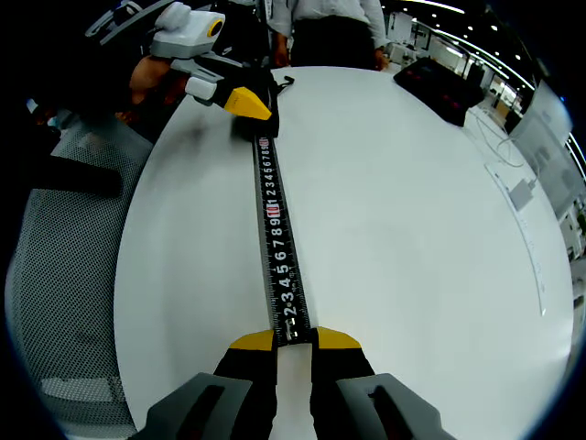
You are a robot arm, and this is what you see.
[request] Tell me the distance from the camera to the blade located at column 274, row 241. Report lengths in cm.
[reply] Somewhere near 13.5 cm.
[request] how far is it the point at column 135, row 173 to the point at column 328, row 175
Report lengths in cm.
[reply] Straight line: 31.0 cm.
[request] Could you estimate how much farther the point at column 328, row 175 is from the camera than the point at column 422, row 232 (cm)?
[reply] Roughly 3.4 cm farther from the camera.
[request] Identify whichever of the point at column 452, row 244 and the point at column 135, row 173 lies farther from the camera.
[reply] Probably the point at column 135, row 173.
